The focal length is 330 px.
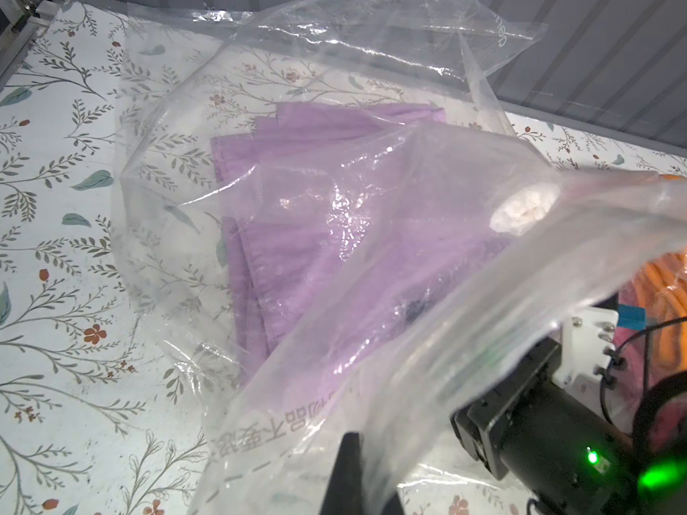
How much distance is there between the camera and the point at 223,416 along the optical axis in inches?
9.83

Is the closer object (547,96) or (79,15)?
(79,15)

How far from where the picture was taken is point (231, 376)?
261 millimetres

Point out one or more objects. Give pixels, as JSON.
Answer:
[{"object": "plastic bag", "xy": [398, 65]}]

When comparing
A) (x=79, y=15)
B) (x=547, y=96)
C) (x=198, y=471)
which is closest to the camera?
(x=198, y=471)

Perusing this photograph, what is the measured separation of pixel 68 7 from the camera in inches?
15.05

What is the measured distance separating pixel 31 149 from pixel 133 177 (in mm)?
89

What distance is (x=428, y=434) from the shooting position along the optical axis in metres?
0.09

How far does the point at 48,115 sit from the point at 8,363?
8.61 inches

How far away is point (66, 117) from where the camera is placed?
0.33 meters

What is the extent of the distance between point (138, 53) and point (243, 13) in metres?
0.14

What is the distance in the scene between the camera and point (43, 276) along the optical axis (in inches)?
10.67

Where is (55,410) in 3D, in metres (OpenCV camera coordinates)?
(-0.202, 0.101, 0.238)

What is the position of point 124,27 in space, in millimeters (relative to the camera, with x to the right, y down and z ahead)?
(-246, -243, 385)

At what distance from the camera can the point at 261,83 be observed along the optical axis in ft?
1.27

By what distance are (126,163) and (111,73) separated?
0.11m

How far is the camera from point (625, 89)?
1.447ft

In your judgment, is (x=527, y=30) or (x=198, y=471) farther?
(x=527, y=30)
